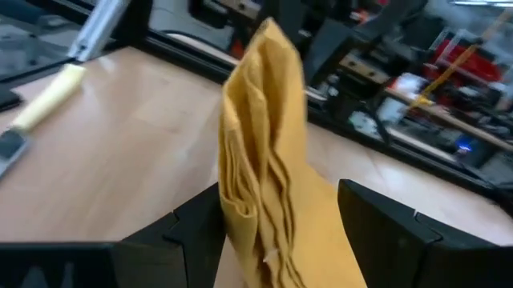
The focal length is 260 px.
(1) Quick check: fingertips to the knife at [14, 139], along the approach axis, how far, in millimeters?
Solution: 68
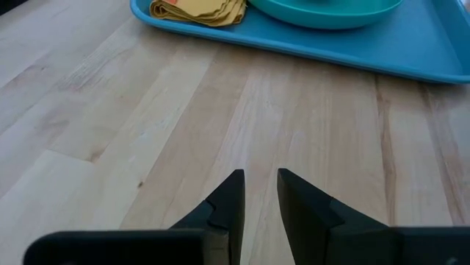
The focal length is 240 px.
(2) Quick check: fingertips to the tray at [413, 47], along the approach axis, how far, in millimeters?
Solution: 233
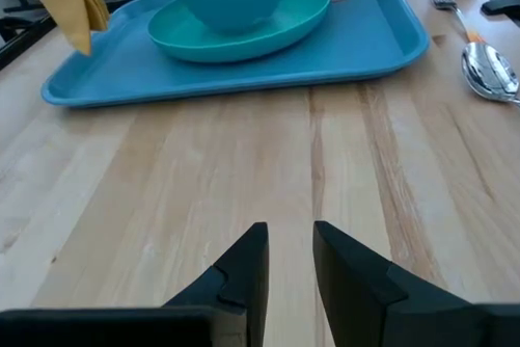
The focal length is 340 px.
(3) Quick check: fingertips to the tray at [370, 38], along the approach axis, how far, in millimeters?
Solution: 338
